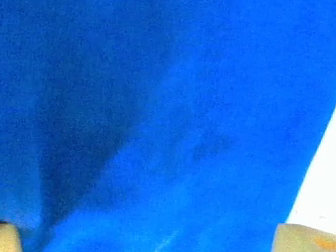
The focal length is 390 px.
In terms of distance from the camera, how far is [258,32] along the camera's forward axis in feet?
0.33

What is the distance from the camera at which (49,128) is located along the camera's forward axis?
86mm

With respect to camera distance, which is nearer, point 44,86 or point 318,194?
point 44,86

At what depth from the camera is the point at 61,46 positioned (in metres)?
0.08

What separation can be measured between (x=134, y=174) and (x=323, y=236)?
0.04 meters

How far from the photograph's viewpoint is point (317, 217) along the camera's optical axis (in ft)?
0.50

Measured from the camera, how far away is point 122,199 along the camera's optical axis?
0.10 m

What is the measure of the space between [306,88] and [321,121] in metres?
0.01

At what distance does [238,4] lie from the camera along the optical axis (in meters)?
0.09

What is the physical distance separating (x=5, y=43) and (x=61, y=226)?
4.6cm

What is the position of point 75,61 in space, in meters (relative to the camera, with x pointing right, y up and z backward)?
(-0.020, 0.014, -0.083)

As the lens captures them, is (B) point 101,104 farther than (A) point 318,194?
No

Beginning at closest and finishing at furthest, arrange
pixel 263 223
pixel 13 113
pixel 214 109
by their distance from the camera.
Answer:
pixel 13 113 → pixel 214 109 → pixel 263 223

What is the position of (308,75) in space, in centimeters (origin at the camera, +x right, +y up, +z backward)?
(4.0, 1.5, -11.4)

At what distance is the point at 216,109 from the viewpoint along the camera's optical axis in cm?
10.5

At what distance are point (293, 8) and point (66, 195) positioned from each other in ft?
0.24

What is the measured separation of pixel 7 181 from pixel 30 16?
0.04 m

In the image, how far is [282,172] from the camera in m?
0.13

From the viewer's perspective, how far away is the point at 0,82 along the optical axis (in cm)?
7.7

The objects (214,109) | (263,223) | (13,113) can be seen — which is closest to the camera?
(13,113)

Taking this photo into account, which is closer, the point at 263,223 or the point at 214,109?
the point at 214,109

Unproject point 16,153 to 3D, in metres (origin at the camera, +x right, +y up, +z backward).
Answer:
(-0.033, -0.006, -0.084)
